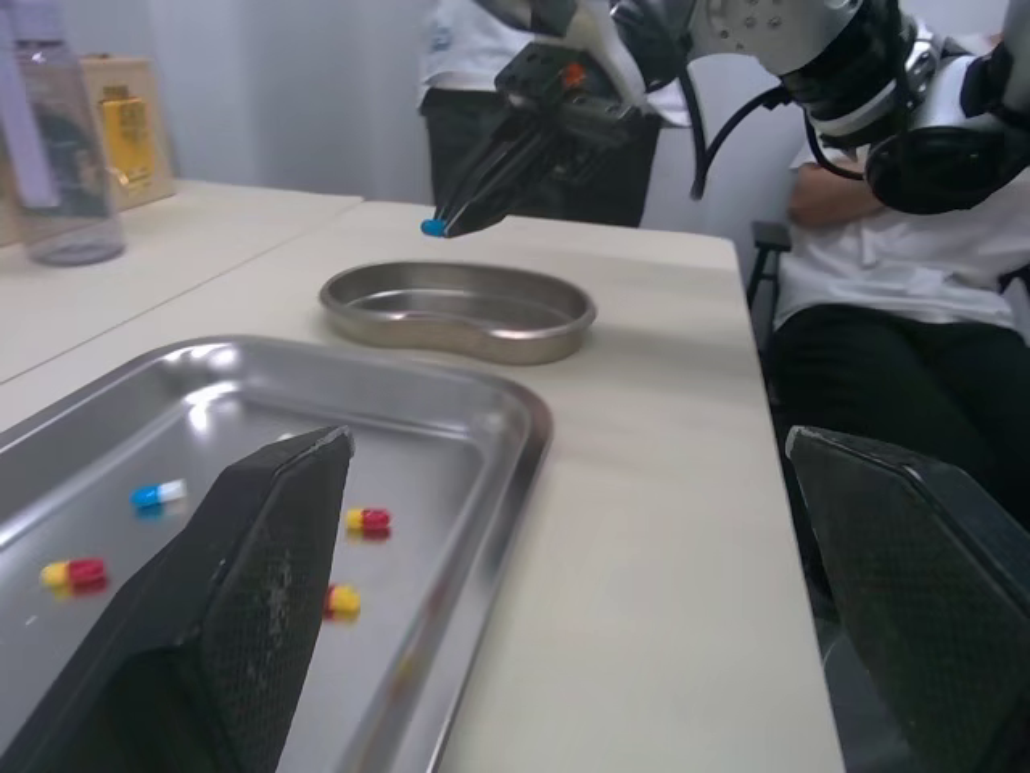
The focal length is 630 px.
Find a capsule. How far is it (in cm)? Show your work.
Location: (84, 572)
Edges: (41, 574), (105, 574)
Size in the image = 105 - 41 = 64 px
Physical size ≈ 2.1 cm
Distance from the camera = focal length * physical size / size in the image = 630 * 2.1 / 64 = 20.7 cm
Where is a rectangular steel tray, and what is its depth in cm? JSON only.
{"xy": [448, 442], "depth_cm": 29.8}
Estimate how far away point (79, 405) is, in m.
0.263
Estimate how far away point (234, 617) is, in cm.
6.0
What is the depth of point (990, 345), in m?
0.886
